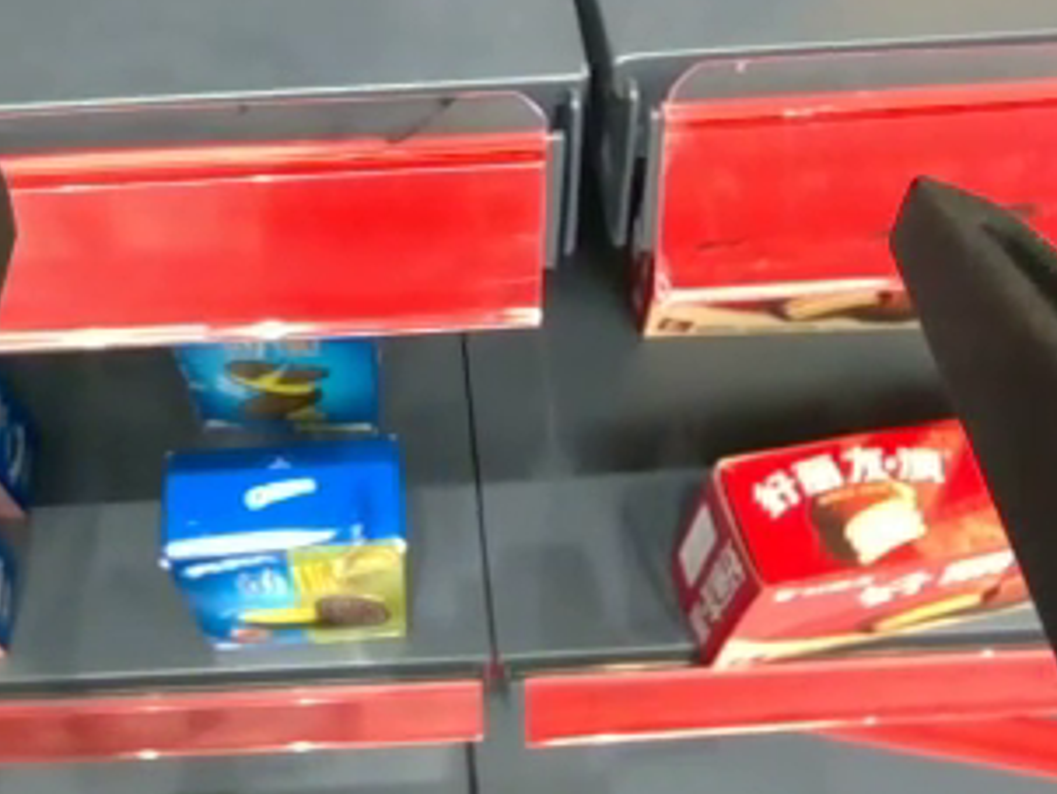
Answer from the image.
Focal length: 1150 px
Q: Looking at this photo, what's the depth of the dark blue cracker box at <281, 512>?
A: About 45.3 cm
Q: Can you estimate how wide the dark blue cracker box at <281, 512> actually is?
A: About 9.5 cm
